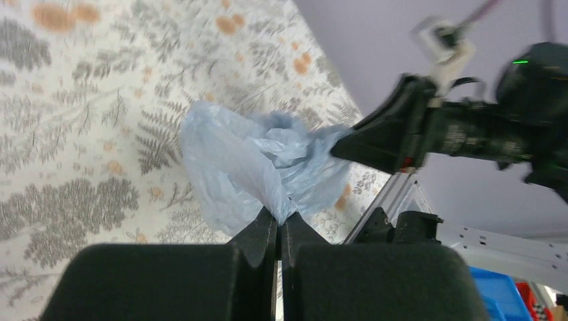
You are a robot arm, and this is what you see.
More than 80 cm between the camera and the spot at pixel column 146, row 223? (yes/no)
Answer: No.
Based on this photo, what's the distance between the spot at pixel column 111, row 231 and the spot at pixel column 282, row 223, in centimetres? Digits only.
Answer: 30
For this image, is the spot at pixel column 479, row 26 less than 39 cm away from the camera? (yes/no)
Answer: No.
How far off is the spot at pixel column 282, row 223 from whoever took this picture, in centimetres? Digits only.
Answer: 11
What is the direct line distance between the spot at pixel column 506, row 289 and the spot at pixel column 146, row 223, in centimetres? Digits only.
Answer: 89
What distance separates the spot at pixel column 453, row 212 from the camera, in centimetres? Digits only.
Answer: 79
